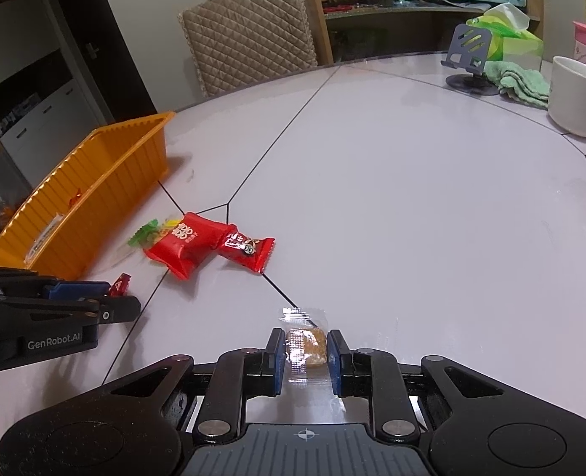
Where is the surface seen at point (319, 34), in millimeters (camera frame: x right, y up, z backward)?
(77, 648, -845)

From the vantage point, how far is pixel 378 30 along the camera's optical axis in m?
1.11

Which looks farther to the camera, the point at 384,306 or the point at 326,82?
the point at 326,82

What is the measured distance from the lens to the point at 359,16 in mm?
1078

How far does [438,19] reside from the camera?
977mm

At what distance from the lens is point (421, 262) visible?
0.20 m

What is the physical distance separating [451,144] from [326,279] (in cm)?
20.1

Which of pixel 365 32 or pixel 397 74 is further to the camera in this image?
pixel 365 32

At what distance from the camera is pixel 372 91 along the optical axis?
40.4cm

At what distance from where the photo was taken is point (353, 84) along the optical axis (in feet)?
1.43

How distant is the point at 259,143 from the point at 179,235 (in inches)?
6.96

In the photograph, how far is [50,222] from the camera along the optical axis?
35.4cm

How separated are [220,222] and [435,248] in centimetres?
17.3

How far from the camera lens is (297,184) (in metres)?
0.29

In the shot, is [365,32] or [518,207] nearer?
[518,207]

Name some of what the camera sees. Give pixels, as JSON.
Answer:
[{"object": "clear-wrapped brown candy", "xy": [306, 342]}]

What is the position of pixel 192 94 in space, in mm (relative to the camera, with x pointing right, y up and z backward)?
(-461, 662, -1287)

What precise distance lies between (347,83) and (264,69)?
703 mm
